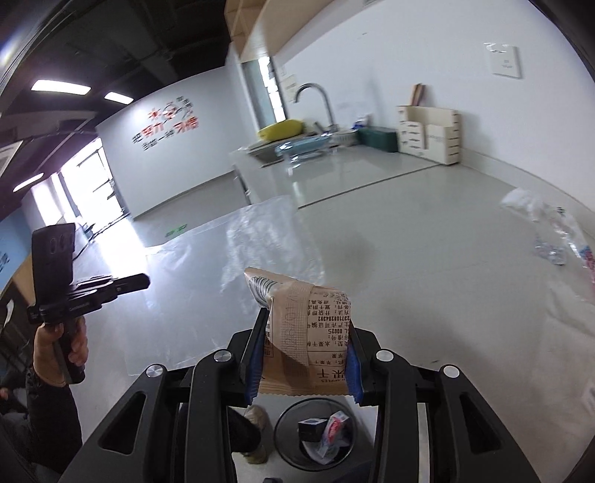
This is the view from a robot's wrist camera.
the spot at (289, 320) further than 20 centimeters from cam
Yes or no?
No
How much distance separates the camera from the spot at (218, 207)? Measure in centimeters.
332.9 centimeters
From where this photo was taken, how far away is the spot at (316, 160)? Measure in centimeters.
73.7 centimeters
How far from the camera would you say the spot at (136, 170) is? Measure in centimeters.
402.0 centimeters
